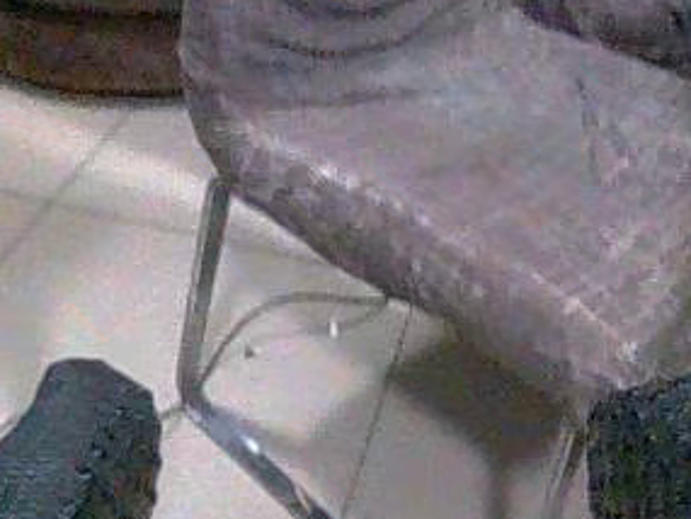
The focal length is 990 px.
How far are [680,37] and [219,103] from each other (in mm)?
531

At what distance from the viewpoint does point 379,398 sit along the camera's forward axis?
117.9 centimetres

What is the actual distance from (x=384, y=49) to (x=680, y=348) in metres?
0.404

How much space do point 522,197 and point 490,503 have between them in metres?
0.434

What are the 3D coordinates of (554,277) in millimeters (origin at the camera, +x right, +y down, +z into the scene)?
(147, 14, 699)

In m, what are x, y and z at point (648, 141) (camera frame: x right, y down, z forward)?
(0.258, -0.098, 0.853)

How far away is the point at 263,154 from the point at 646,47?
19.20 inches

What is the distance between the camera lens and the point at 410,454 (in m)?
1.116

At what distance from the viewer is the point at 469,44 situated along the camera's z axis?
3.231 feet

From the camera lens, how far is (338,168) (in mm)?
813

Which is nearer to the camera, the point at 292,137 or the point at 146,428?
the point at 146,428

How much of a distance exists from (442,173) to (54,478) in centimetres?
73.5

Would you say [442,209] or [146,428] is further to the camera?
[442,209]

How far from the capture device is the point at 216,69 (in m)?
0.863

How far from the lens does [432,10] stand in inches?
38.53

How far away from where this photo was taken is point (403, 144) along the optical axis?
2.738 ft

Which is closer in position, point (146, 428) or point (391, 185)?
point (146, 428)

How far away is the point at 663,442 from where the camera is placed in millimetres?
89

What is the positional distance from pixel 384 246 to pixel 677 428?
2.287 ft

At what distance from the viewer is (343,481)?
1082mm

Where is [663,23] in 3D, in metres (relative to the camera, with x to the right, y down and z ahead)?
(0.342, -0.252, 1.091)
